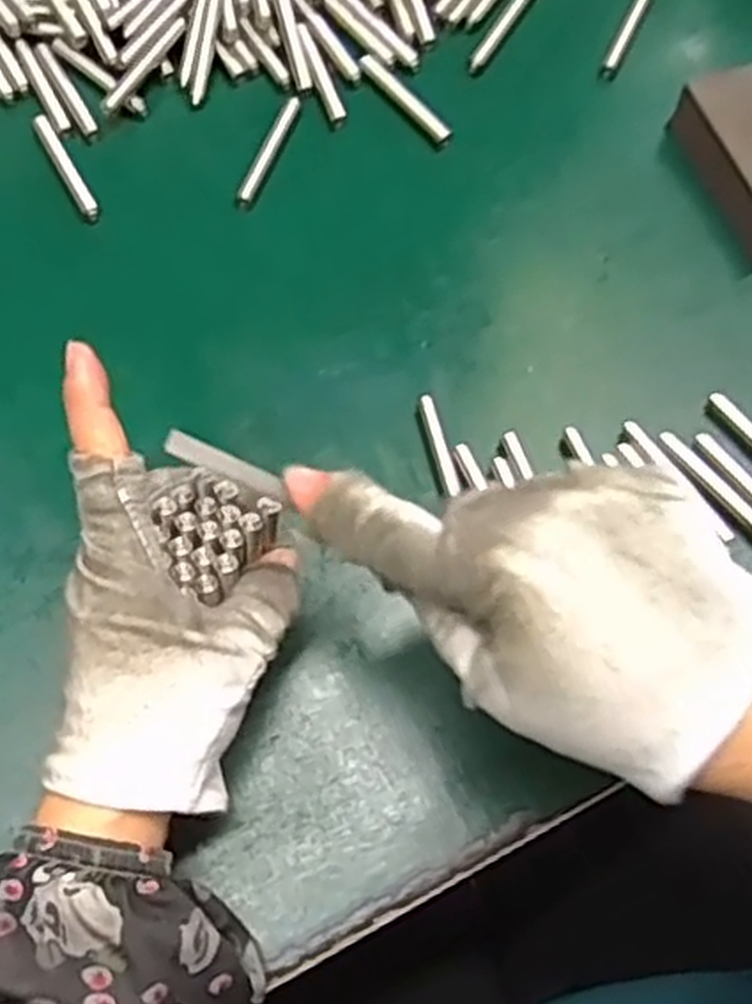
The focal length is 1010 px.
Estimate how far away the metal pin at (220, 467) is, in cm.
31.3
